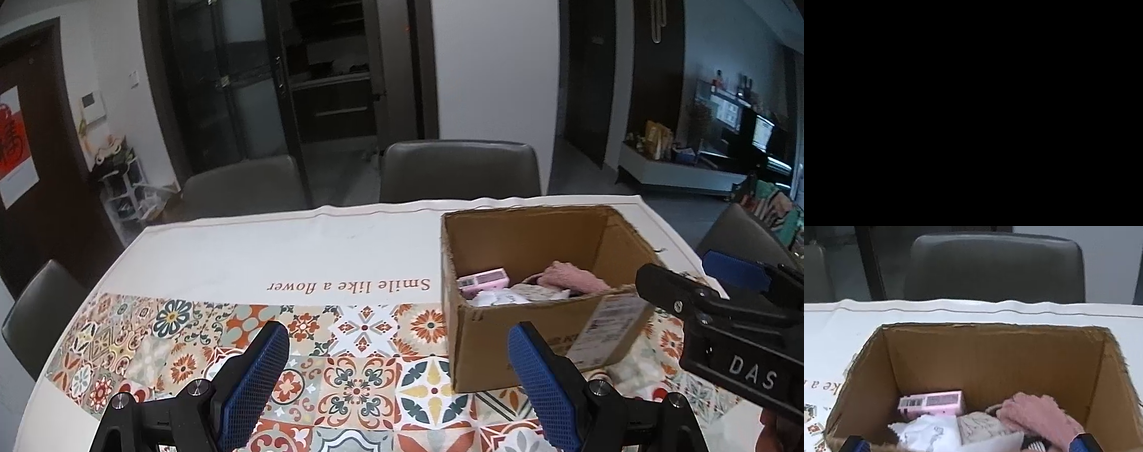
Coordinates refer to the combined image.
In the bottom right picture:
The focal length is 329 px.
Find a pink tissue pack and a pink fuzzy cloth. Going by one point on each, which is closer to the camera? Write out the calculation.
Pink tissue pack: pixel (932, 402), depth: about 35.5 cm
Pink fuzzy cloth: pixel (1039, 418), depth: about 30.2 cm
Depths: 30.2 < 35.5
Closer: pink fuzzy cloth
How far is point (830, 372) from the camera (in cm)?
51.2
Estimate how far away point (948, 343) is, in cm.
32.8
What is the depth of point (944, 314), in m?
0.62
